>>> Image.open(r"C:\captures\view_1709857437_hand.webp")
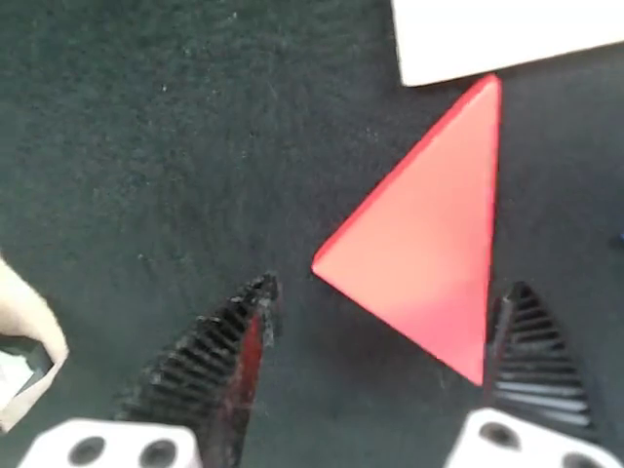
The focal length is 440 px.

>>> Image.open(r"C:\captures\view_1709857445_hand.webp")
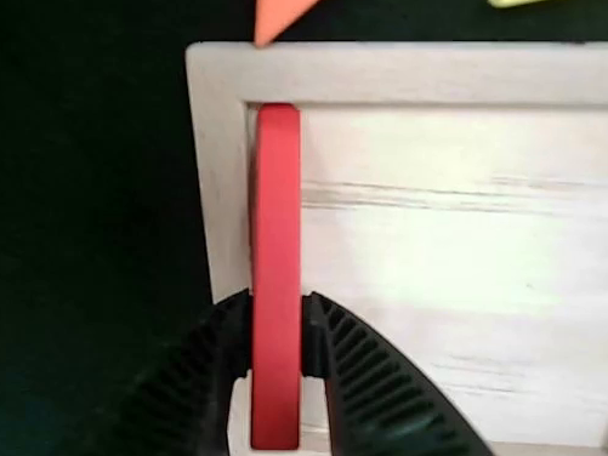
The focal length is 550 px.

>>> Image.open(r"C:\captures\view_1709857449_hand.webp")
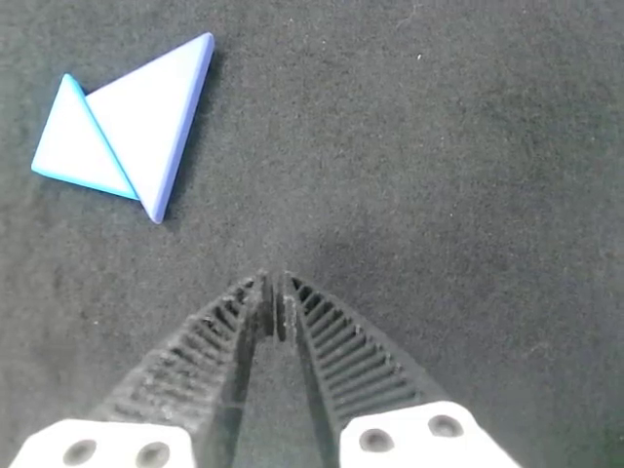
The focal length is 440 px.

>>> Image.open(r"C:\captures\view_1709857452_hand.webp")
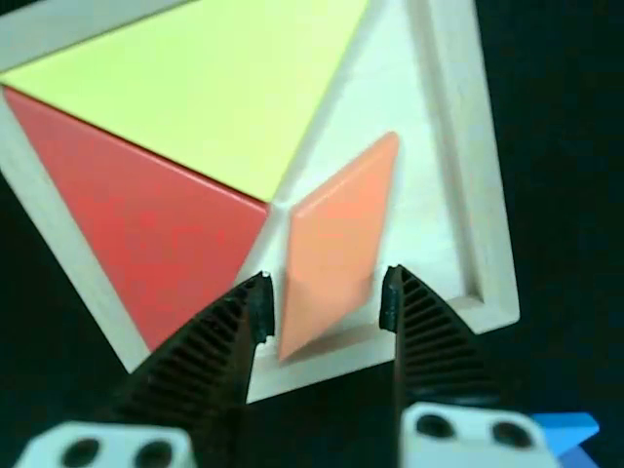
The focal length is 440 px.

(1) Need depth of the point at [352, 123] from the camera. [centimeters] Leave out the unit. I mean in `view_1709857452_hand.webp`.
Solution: 12.3
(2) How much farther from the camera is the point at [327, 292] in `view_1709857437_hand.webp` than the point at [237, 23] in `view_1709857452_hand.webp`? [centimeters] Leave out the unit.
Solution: 3.6
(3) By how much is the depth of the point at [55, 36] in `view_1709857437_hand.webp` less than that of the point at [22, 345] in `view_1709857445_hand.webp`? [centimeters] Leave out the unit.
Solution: 4.8
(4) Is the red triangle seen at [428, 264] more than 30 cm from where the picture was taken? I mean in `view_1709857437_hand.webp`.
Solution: No
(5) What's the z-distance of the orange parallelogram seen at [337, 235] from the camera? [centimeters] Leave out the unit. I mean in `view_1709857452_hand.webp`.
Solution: 13.3
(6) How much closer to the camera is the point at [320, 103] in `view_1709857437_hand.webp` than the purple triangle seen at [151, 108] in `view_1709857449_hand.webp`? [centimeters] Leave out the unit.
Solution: 3.2
